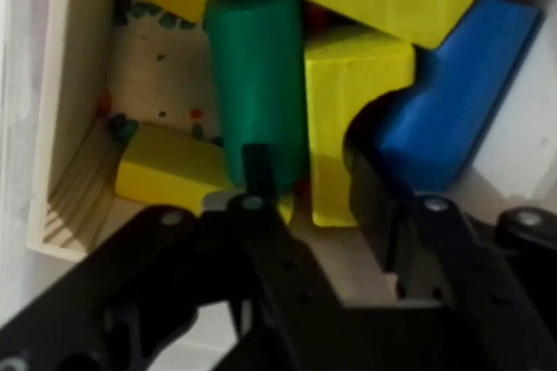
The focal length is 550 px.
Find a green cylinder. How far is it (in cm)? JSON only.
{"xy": [252, 18], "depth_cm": 15.3}
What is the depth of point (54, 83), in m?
0.129
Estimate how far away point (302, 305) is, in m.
0.087
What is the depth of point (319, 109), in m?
0.162
